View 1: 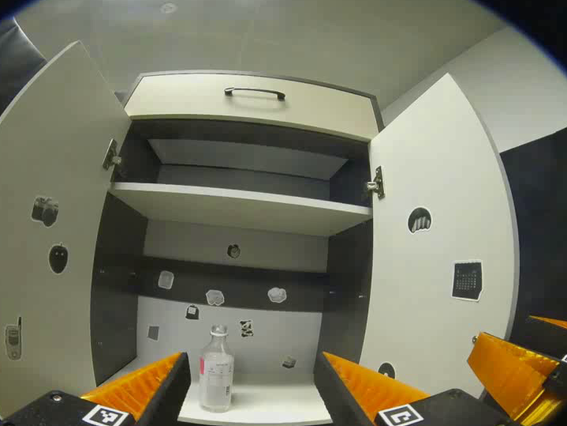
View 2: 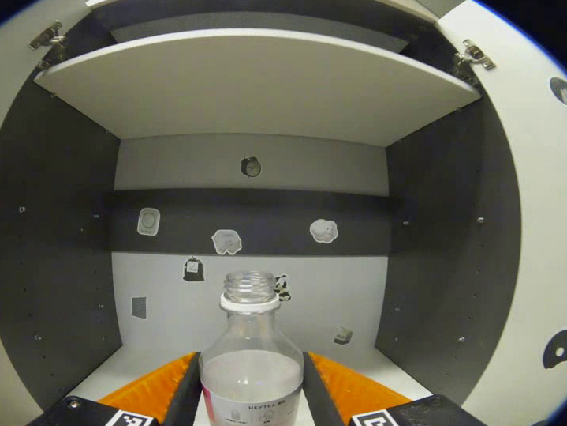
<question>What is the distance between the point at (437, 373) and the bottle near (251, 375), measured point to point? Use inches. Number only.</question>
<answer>11.0</answer>
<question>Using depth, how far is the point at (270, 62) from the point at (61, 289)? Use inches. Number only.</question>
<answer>14.2</answer>
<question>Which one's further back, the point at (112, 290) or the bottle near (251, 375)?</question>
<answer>point at (112, 290)</answer>
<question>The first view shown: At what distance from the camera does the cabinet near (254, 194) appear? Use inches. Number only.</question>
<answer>15.5</answer>
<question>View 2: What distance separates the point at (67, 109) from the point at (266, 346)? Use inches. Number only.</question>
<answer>13.8</answer>
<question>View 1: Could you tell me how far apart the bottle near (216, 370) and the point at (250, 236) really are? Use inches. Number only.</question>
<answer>14.3</answer>
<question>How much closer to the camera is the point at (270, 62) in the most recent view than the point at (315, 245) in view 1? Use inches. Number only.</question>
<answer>16.4</answer>
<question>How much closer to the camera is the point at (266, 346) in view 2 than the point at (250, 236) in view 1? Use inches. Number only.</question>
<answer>19.6</answer>
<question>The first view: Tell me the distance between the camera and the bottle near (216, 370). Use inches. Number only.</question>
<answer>11.9</answer>
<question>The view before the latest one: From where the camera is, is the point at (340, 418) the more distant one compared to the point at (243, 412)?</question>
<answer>No.</answer>
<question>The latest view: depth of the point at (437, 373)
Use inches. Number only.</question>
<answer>8.3</answer>
